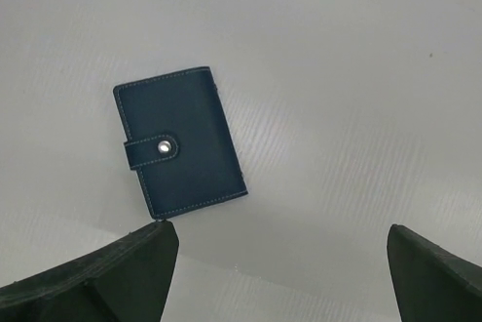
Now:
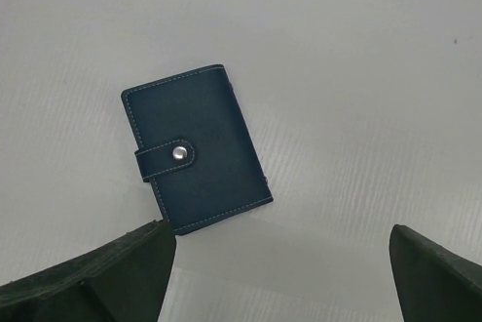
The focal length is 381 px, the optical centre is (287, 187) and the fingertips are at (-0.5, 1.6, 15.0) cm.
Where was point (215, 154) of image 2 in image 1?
[197, 149]
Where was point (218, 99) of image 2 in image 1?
[203, 99]
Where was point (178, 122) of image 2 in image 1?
[164, 118]
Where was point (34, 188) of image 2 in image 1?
[31, 169]
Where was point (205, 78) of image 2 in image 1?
[192, 79]
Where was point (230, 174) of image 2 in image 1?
[210, 168]
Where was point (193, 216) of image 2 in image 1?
[173, 203]
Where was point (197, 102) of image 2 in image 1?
[182, 101]
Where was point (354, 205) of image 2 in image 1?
[338, 193]
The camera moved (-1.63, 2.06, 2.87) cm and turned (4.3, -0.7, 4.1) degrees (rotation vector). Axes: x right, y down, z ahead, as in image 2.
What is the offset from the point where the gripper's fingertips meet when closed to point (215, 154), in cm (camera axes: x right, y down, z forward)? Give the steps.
Same point in image 1: (197, 149)
Lens distortion: small
With the camera's turn undone = (197, 149) rotated by (-4.3, 0.7, -4.1) degrees = (201, 184)
Parallax in y = 184 - 154 = 30 px
Pixels from centre = 184 - 187 = -3 px
Depth = (focal length · move down - pixels from centre · move ahead) / parallax = (381 · 2.06 - (-3) · 2.87) / 30 = (784.86 - (-8.61)) / 30 = 793.47 / 30 = 26.4 cm
Right of the camera = (x - centre x) · depth / focal length = (215 - 287) · 26.4 / 381 = -5.0 cm
Down from the camera = (y - centre y) · depth / focal length = (154 - 187) · 26.4 / 381 = -2.3 cm
From the fingertips = (right, down, depth) - fingertips = (-5.0, -2.3, 26.4) - (-0.5, 1.6, 15.0) = (-4.5, -3.9, 11.4) cm
If I closed now, would that point be between the fingertips? no
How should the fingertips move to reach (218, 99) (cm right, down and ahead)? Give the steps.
Same point in image 1: (203, 99)
Lens distortion: small
With the camera's turn undone = (203, 99) rotated by (-4.3, 0.7, -4.1) degrees = (204, 135)
Parallax in y = 135 - 99 = 36 px
Pixels from centre = 135 - 187 = -52 px
Depth = (focal length · move down - pixels from centre · move ahead) / parallax = (381 · 2.06 - (-52) · 2.87) / 36 = (784.86 - (-149.24)) / 36 = 934.1 / 36 = 25.9 cm
Right of the camera = (x - centre x) · depth / focal length = (218 - 287) · 25.9 / 381 = -4.7 cm
Down from the camera = (y - centre y) · depth / focal length = (99 - 187) · 25.9 / 381 = -6.0 cm
From the fingertips = (right, down, depth) - fingertips = (-4.7, -6.0, 25.9) - (-0.5, 1.6, 15.0) = (-4.2, -7.6, 10.9) cm
If I closed now, would that point be between the fingertips? no
